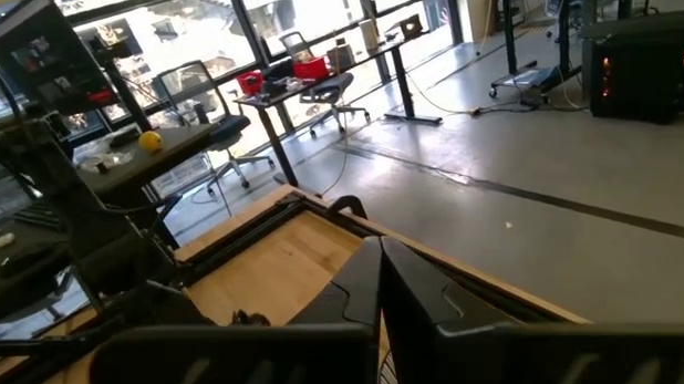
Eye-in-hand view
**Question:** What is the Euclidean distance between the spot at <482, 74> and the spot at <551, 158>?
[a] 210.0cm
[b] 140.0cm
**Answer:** [a]

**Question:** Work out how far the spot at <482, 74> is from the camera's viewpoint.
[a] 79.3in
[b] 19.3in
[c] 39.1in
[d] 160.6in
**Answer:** [d]

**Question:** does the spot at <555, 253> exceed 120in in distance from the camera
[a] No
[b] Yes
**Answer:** [a]

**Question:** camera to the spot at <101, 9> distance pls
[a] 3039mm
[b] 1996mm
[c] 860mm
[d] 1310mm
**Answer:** [a]

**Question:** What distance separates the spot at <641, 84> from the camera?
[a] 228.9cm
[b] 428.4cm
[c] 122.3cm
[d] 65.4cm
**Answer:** [a]

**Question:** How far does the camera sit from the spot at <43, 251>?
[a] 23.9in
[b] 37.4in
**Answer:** [b]

